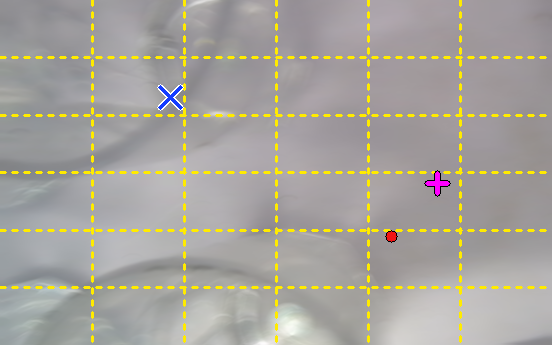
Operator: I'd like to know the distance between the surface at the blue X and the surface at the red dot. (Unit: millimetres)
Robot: 105 mm
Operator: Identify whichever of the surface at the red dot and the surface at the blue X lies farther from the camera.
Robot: The surface at the blue X
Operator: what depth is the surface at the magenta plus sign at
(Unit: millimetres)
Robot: 144 mm
